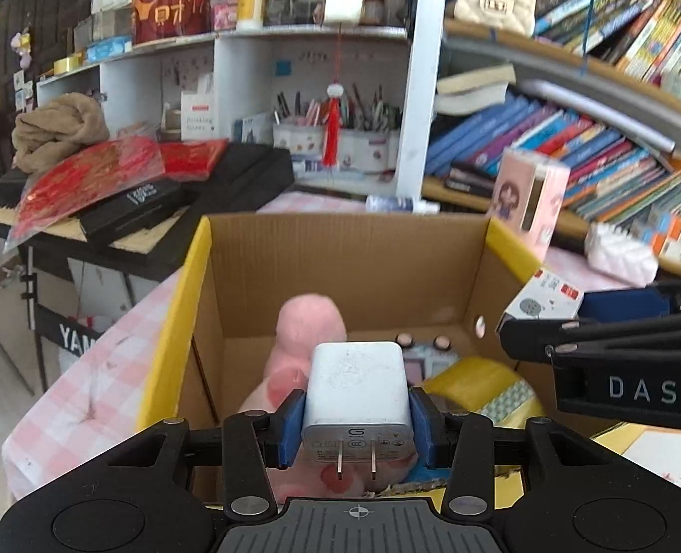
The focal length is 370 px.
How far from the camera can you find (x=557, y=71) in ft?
1.606

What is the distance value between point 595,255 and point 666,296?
16.53 inches

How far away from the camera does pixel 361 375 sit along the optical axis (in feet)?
0.439

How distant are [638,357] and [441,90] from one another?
0.571 meters

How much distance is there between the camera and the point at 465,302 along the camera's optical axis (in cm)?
33.1

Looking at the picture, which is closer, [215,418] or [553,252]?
[215,418]

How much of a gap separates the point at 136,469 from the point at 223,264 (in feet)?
0.721

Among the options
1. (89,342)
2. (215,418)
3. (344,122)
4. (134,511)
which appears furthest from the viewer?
(89,342)

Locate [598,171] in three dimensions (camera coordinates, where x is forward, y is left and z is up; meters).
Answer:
(0.524, -0.449, 0.196)

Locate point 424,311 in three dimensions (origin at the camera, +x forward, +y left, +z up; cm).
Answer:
(32.6, -7.5, -3.1)

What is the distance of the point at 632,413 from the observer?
6.7cm

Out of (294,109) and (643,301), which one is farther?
(294,109)

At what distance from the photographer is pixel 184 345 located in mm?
165

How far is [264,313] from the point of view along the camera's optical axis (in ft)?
0.990

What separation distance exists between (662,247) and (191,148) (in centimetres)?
88.4

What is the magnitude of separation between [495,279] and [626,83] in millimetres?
460

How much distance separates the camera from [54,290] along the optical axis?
1371mm

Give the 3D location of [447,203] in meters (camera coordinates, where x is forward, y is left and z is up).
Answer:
(0.602, -0.178, 0.125)

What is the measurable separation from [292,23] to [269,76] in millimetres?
213

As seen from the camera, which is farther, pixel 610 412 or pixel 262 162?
pixel 262 162

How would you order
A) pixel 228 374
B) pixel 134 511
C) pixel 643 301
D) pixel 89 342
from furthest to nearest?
pixel 89 342
pixel 228 374
pixel 643 301
pixel 134 511

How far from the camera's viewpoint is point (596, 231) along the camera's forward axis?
18.77 inches

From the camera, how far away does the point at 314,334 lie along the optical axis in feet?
0.722
